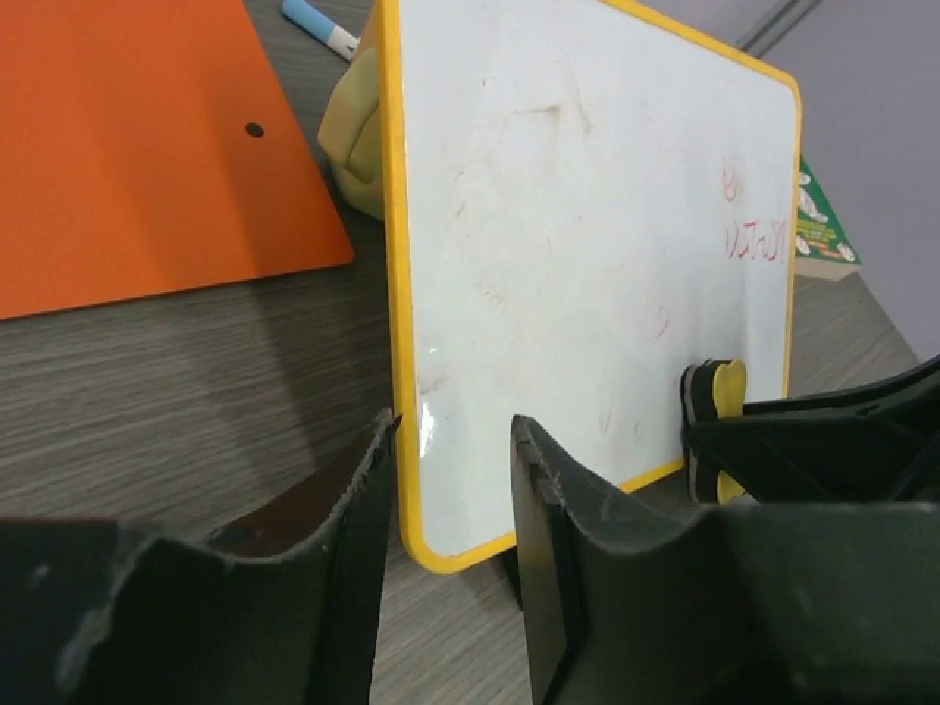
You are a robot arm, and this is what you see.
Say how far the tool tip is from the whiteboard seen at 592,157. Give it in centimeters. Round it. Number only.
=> 14
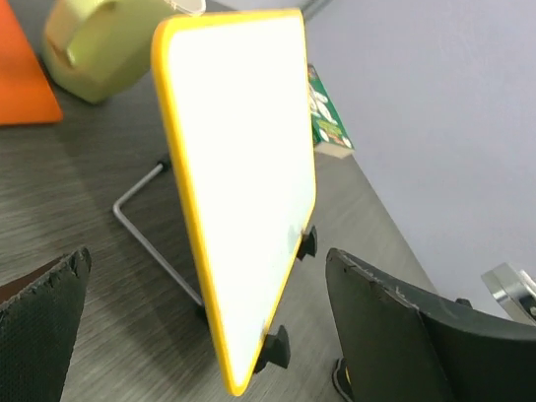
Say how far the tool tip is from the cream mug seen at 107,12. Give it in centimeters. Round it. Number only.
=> 17
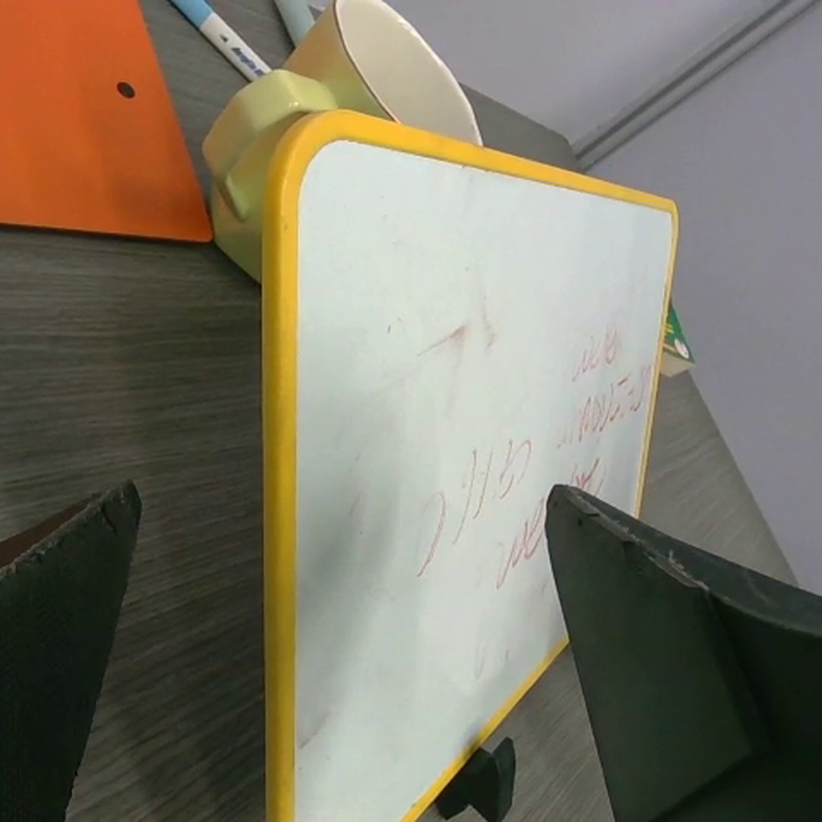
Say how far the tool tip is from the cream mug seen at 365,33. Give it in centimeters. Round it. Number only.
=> 21
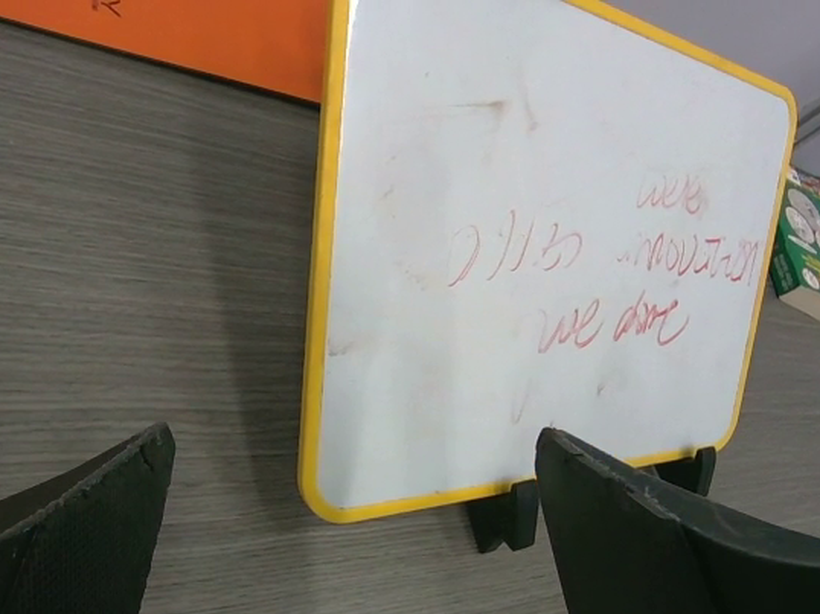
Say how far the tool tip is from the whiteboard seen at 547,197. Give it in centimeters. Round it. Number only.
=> 15
